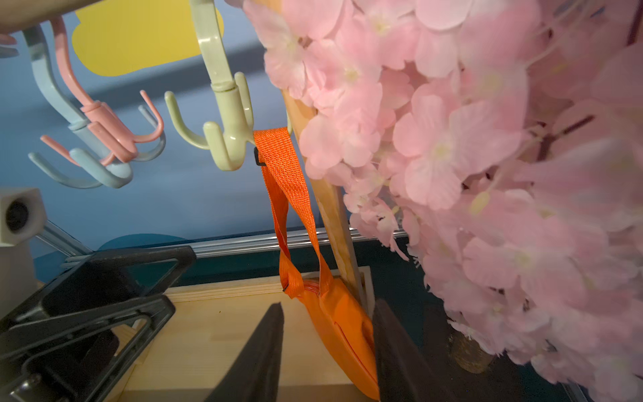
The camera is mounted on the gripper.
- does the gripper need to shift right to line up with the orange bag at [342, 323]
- yep
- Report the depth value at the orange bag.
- 245 mm
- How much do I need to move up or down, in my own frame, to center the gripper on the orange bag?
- down 142 mm
